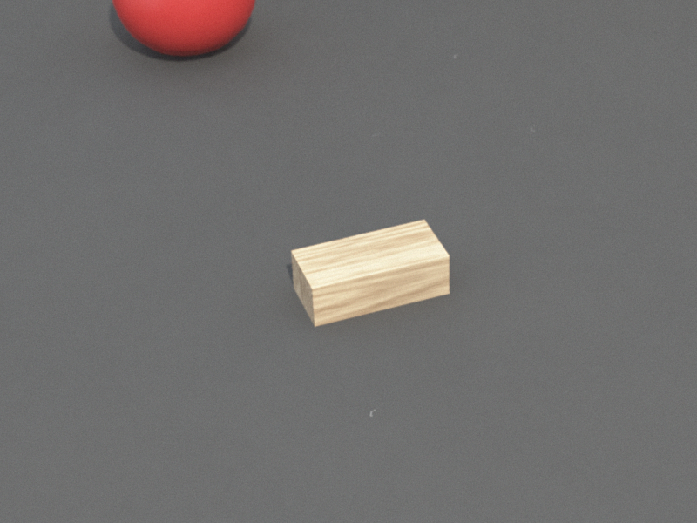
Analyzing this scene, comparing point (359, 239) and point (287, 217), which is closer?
point (359, 239)

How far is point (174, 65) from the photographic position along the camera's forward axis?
0.74m

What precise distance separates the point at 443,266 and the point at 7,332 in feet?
0.51

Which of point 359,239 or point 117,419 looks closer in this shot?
point 117,419

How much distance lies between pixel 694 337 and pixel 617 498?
8.4 cm

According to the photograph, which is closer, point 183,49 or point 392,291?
point 392,291

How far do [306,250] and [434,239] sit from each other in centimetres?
4.6

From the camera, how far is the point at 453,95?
2.318 ft

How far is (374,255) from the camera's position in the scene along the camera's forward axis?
0.59m

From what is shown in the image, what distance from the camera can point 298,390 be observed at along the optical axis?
0.56m

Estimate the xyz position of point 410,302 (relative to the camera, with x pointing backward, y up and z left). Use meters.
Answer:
(-0.593, -0.015, -0.022)

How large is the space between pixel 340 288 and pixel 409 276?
25 mm

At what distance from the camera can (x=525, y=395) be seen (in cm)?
55.1

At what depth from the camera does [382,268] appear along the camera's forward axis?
0.58 metres

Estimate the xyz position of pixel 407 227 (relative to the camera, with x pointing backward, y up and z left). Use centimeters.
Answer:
(-60.1, 1.2, -2.1)

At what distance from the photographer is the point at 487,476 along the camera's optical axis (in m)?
0.52

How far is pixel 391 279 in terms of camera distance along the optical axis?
1.915ft

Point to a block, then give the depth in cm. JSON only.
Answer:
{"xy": [370, 272], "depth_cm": 58.1}
